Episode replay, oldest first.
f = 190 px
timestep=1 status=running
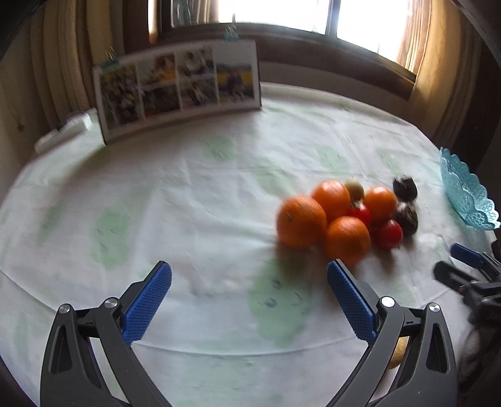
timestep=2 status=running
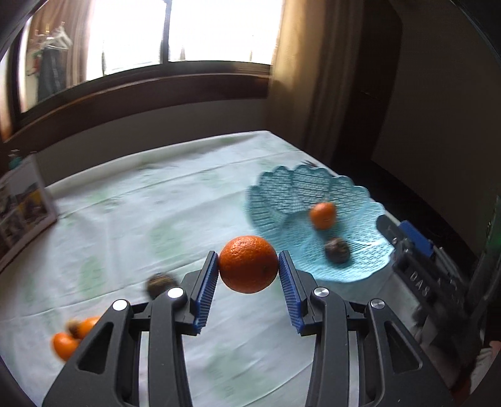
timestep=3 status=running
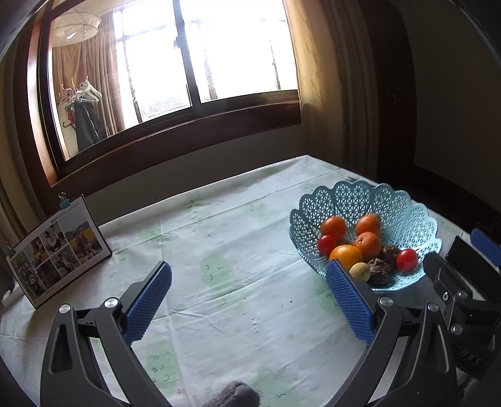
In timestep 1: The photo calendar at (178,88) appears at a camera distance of 26 centimeters.
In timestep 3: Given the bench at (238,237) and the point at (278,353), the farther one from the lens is the bench at (238,237).
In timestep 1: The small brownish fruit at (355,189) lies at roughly 17 centimeters from the camera.
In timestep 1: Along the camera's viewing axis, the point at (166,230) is 15 centimeters out.
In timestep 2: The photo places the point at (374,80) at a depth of 117 centimeters.
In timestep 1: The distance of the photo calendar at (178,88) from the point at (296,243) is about 29 centimeters.
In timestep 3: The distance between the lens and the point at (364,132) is 79 centimeters.
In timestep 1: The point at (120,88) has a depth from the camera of 21 centimeters.
